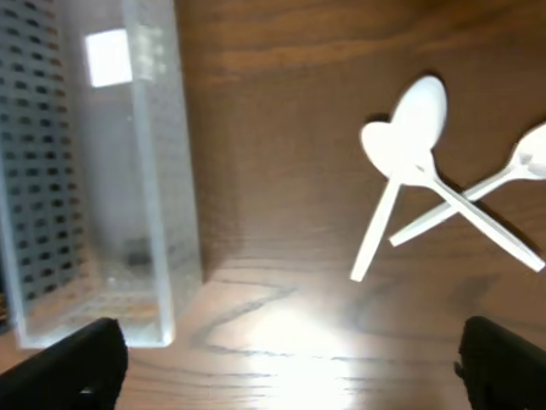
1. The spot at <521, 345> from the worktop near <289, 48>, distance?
roughly 29cm
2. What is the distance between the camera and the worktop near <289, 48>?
roughly 32cm
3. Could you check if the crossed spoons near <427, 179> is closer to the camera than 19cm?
no
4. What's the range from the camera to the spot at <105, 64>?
roughly 35cm
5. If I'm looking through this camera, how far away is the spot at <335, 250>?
roughly 33cm
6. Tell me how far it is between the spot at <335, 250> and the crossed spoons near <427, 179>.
roughly 9cm
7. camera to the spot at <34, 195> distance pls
roughly 31cm
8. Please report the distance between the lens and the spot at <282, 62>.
roughly 32cm
